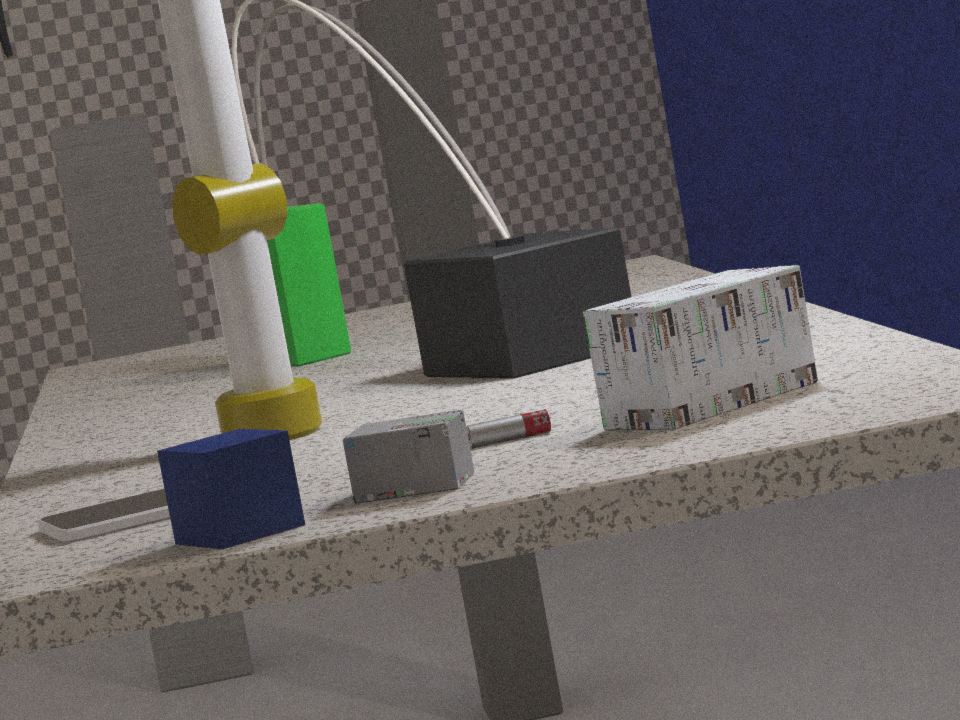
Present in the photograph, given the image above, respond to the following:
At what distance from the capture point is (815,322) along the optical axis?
1.899m

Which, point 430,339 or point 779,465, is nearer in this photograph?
point 779,465

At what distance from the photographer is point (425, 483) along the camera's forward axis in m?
1.463

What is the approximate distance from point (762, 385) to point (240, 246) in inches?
15.40

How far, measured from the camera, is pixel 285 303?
7.252 ft

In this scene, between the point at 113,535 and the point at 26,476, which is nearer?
the point at 113,535

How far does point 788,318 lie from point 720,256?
4.617 m

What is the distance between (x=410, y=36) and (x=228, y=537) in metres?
2.313

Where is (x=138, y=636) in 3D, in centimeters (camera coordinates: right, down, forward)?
(-62.8, 50.8, 486.9)

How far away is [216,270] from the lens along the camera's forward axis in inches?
70.10

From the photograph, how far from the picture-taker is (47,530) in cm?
154.8

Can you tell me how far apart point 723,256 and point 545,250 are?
4320mm

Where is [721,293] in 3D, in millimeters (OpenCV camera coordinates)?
(142, -39, 1559)

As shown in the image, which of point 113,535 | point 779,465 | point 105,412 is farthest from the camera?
point 105,412

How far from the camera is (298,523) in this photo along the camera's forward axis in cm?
143.1

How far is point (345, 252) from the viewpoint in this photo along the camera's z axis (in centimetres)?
572.0

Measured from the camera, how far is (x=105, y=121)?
4266 millimetres

